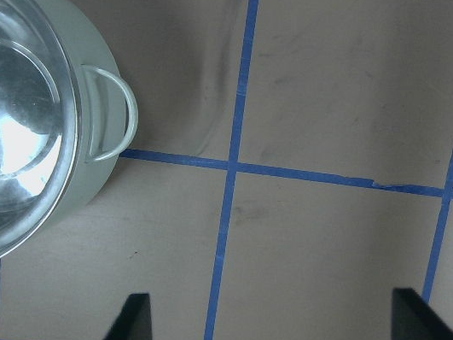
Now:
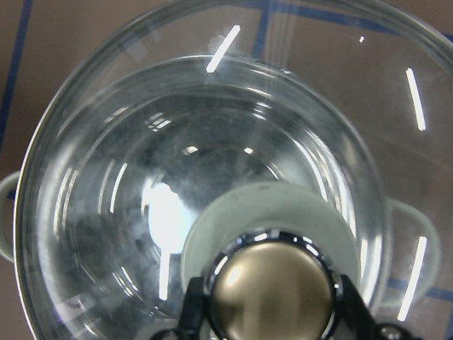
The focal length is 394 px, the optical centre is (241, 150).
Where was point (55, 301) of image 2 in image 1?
out of view
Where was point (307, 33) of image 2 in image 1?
out of view
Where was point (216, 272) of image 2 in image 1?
out of view
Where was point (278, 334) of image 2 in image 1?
out of view
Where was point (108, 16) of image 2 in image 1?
out of view
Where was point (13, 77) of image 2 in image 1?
out of view
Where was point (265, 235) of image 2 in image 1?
out of view
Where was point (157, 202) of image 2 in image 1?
out of view
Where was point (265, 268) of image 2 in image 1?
out of view
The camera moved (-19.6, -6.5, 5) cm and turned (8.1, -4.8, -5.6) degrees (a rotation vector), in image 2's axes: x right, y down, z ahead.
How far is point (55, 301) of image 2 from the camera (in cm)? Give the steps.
Same point in image 1: out of view, so can't triangulate
Depth by eye ≈ 19.4 cm
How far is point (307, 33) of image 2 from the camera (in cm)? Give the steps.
Same point in image 1: out of view, so can't triangulate
Depth by eye ≈ 33.3 cm
